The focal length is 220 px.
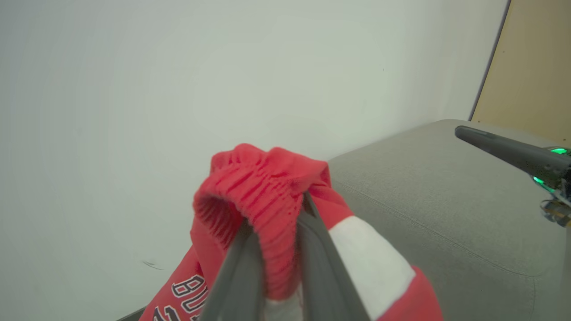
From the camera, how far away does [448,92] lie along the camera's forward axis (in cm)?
122.9

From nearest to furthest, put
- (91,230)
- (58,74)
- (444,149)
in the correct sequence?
(58,74) → (91,230) → (444,149)

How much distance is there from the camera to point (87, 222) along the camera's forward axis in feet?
1.281

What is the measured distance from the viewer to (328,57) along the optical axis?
1.982 ft

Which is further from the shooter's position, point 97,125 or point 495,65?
point 495,65

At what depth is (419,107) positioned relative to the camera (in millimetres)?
1061

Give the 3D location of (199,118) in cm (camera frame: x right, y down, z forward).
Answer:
(-18.0, -7.3, 45.5)

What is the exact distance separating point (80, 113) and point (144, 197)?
192mm

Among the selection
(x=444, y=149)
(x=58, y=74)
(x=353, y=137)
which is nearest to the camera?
(x=58, y=74)

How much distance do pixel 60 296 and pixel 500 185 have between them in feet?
3.243

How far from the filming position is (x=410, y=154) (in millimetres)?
647

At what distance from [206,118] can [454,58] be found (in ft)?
4.354

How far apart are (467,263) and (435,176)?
0.224m

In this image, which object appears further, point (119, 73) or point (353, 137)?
point (353, 137)

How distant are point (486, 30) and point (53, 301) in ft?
7.308

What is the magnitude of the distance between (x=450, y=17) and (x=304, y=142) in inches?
37.46

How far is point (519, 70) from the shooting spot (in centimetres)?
138.1

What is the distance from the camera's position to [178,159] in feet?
1.499

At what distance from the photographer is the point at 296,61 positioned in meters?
0.548

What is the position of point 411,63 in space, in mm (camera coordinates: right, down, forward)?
(513, -369, 871)

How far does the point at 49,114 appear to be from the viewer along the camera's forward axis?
31.2 centimetres

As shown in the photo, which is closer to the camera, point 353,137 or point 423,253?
point 423,253

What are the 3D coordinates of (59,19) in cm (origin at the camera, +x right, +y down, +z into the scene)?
(-31.8, -19.0, 28.4)
